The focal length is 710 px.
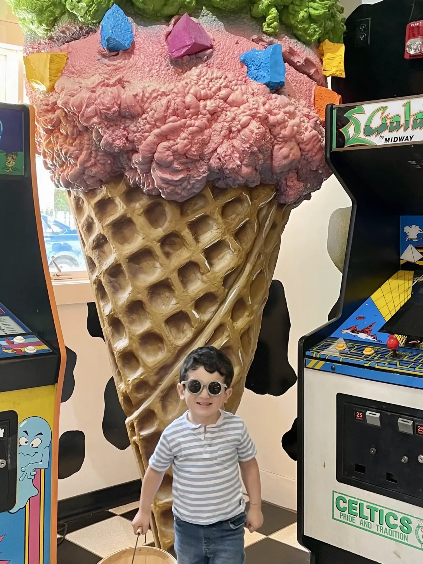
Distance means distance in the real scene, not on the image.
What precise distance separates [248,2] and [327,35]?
1.20 feet

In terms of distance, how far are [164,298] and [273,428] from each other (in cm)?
158

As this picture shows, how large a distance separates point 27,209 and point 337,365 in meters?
1.19

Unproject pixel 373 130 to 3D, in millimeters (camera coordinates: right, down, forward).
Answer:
(551, -517, 2410)

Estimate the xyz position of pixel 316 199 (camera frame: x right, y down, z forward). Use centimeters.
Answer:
(52, -41, 351)

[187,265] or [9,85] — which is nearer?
[187,265]

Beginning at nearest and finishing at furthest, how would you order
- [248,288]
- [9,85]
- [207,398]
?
[207,398] → [248,288] → [9,85]

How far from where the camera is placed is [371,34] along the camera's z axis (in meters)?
3.27

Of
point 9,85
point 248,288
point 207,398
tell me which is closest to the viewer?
point 207,398

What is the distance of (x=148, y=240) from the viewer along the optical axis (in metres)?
2.40

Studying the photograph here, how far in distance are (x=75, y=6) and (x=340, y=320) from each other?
4.72 ft

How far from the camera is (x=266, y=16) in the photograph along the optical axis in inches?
91.7

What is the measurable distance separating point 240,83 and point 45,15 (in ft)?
2.41

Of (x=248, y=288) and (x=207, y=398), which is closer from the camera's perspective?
(x=207, y=398)

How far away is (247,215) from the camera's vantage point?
246 centimetres

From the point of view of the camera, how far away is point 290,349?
367 cm

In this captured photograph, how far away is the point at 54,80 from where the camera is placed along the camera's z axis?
7.80 feet

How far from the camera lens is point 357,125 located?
2.44 m

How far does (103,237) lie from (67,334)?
1056mm

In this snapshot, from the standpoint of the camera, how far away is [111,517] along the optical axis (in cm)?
358

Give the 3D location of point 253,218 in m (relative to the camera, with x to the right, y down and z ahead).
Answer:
(0.15, -0.22, 2.50)

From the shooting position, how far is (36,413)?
90.0 inches

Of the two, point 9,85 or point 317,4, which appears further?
point 9,85
